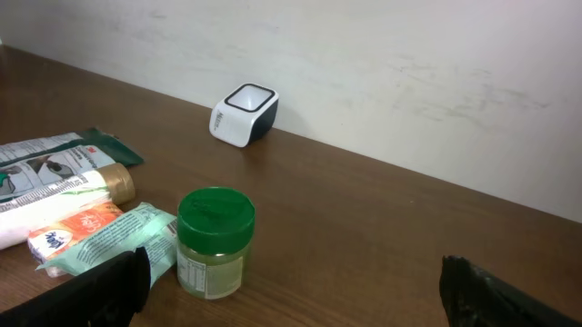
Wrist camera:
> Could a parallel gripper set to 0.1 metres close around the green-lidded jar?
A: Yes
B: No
A: Yes
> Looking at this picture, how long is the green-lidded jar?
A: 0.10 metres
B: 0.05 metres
A: 0.10 metres
